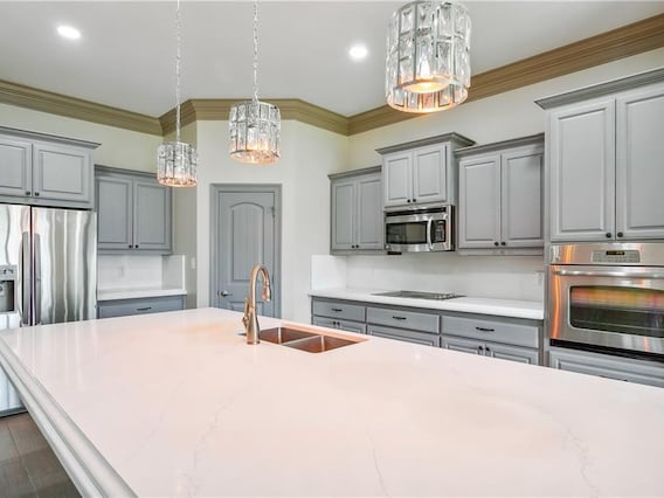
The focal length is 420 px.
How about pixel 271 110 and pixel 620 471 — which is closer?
pixel 620 471

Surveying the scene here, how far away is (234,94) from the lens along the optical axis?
156 inches

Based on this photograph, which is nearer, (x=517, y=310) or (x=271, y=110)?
(x=271, y=110)

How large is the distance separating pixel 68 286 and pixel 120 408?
2910 millimetres

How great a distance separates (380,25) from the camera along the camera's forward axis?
2817mm

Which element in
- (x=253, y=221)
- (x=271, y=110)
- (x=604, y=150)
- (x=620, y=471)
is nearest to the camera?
(x=620, y=471)

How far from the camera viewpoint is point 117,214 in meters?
4.14

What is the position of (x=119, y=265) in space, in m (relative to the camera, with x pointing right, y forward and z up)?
(-2.24, 4.41, -0.18)

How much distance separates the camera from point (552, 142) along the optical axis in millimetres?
2668

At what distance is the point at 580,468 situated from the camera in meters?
0.75

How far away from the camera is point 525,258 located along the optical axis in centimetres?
339

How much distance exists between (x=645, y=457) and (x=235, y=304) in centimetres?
378

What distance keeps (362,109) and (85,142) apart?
8.70ft

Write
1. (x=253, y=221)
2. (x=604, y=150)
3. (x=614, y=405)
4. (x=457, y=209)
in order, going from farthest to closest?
(x=253, y=221), (x=457, y=209), (x=604, y=150), (x=614, y=405)

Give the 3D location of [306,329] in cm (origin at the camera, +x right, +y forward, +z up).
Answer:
(-13, 213, -41)

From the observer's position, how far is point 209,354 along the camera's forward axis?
1.57m

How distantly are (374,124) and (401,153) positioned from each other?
2.84 ft

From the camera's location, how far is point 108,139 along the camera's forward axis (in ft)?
14.3

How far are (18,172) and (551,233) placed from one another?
3.97 meters

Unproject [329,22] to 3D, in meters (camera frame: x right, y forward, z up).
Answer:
(-0.02, 2.78, 1.50)

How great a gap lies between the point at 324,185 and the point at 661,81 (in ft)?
9.58

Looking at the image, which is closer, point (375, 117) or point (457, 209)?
point (457, 209)

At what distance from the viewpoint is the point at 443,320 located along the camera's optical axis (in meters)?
3.20
